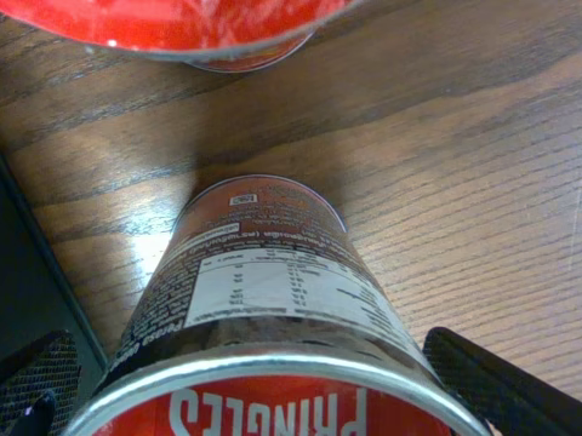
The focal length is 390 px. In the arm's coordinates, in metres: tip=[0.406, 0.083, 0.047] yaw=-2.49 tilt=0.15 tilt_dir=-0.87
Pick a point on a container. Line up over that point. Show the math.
Container: pixel (269, 350)
Where the gripper would land: (245, 265)
Error right in the picture ≈ 0.003 m
Error up in the picture ≈ 0.028 m, ignoring height (the point only appears below the landing spot because of the viewpoint)
Picture right, in the arm's axes = (cos(yaw), sin(yaw)) = (cos(-2.49), sin(-2.49)) = (-0.795, -0.606)
Picture up, in the arm's axes = (-sin(yaw), cos(yaw)) = (0.606, -0.795)
Move = error right * picture right + error up * picture up = 0.003 * (-0.795, -0.606) + 0.028 * (0.606, -0.795) = (0.015, -0.024) m
Goal = tip + move = (0.406, 0.083) + (0.015, -0.024) = (0.421, 0.059) m
Distance to move = sqrt(0.015^2 + (-0.024)^2) = 0.028 m
Lined up already (within 0.02 m)? 0.028 >= 0.02, so no
